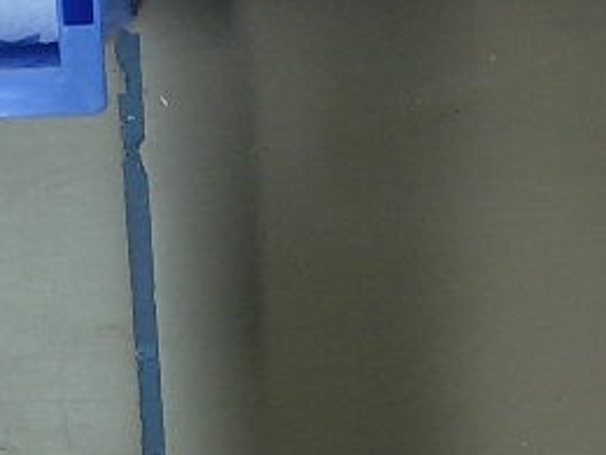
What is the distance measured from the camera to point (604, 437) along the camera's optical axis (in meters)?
0.485

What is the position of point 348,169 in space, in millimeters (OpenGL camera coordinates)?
(18, 24, -450)

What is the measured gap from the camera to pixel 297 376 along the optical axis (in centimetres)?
46.6

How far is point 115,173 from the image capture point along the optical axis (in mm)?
440

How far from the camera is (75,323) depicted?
0.451 m

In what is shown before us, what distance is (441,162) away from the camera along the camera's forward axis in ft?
1.488

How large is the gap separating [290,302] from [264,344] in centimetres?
2.1

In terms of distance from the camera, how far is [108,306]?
1.480 ft

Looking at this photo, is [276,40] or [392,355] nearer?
[276,40]

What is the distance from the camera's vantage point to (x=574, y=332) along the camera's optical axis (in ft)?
1.555

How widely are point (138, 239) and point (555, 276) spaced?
0.175 m

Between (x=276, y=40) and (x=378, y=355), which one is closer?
(x=276, y=40)

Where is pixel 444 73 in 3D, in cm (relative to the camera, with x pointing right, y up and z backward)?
(5.6, 6.2, -44.6)

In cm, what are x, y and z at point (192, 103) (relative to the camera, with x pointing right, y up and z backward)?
(-4.5, 5.0, -43.8)

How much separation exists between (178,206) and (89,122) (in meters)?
0.050

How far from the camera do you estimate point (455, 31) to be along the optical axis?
44.3 cm

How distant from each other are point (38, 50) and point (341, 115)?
4.97 inches

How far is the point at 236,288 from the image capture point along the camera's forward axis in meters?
0.455

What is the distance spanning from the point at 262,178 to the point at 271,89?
36 mm

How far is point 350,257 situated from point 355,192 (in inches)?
1.09
